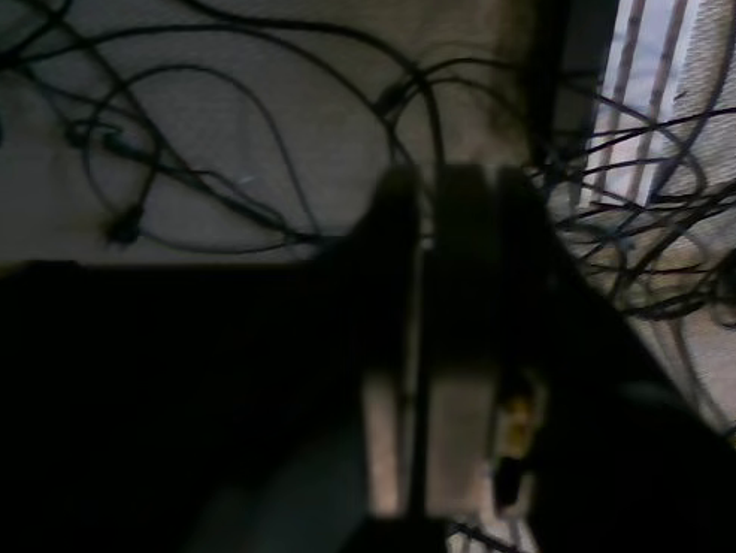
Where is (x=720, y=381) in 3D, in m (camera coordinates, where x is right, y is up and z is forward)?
(0.417, -0.125, 0.923)

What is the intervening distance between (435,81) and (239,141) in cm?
17.8

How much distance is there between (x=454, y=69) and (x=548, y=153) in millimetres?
108

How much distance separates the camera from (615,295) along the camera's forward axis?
2.694 feet

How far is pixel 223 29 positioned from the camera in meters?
0.639

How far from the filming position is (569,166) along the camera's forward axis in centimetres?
69.3

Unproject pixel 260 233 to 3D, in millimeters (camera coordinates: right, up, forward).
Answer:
(-99, 40, 783)

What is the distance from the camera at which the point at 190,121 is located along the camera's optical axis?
0.703 meters

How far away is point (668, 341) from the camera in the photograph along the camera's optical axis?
872 mm

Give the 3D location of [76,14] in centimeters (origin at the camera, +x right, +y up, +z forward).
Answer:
(-22.0, 20.0, 64.2)

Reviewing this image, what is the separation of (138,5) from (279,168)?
17.4 centimetres

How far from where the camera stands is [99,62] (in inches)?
26.34

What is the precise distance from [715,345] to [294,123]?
0.527m

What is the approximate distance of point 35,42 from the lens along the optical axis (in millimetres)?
662

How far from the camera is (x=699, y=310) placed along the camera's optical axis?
2.736 ft

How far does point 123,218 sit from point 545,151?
39.7 centimetres

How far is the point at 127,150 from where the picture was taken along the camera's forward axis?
729mm
